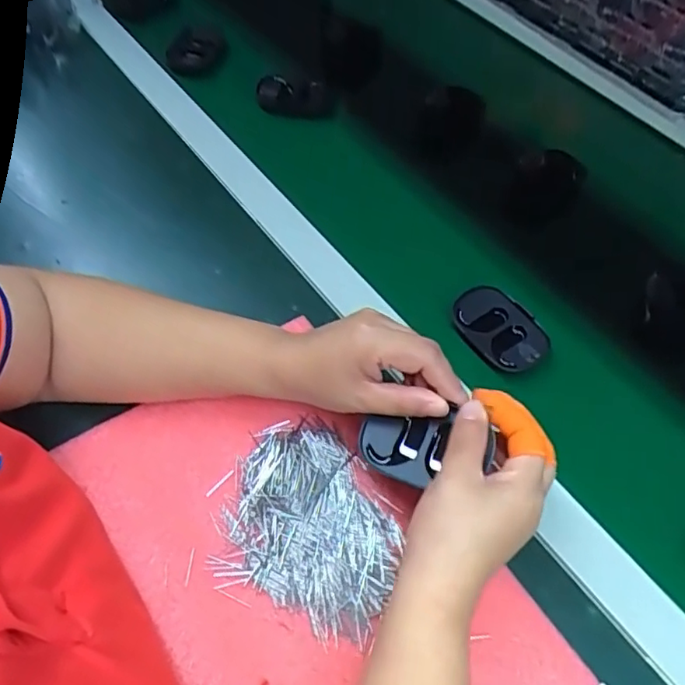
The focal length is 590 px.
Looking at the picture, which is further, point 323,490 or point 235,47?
point 235,47

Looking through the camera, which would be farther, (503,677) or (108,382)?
(108,382)

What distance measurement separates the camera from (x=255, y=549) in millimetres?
398

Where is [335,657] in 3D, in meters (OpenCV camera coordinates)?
(-0.004, 0.199, 0.368)

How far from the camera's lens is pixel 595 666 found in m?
0.369

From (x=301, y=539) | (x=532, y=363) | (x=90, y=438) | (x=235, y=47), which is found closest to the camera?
(x=301, y=539)

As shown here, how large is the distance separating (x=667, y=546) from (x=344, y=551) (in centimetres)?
22.7

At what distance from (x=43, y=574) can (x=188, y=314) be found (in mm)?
206

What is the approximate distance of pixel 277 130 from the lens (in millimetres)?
735

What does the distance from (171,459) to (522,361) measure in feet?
0.962

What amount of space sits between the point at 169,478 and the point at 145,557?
0.057 metres

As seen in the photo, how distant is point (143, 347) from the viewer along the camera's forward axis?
0.425m

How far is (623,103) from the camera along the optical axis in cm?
71.0

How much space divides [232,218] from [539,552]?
0.417 m

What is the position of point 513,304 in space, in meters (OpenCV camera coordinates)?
(0.150, -0.033, 0.515)

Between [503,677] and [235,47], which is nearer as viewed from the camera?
[503,677]

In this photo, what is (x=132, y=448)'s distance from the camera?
440 mm

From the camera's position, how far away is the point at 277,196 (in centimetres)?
60.4

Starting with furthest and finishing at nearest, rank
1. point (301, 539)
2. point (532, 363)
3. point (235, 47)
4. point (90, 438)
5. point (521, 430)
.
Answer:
point (235, 47) → point (532, 363) → point (90, 438) → point (301, 539) → point (521, 430)

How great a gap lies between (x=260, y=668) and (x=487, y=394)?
223 mm

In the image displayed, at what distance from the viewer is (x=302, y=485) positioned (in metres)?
0.418

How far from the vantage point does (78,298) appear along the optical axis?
42.4 centimetres

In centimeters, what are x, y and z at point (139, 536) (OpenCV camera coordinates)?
(-14.1, 13.4, 40.5)
